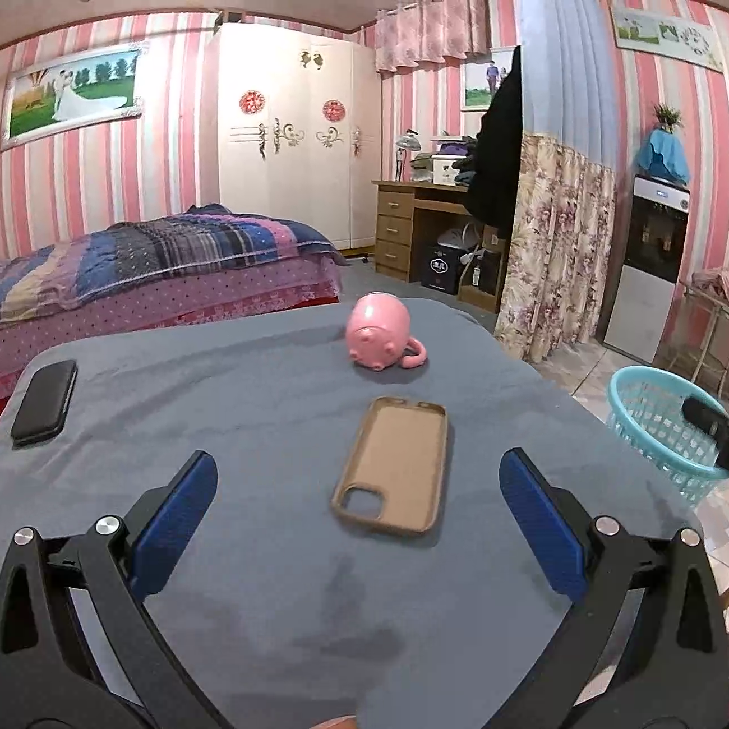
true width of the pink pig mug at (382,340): 7.9 centimeters
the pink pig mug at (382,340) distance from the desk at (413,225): 213.3 centimeters
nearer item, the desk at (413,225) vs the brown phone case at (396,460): the brown phone case
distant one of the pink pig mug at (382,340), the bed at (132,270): the bed
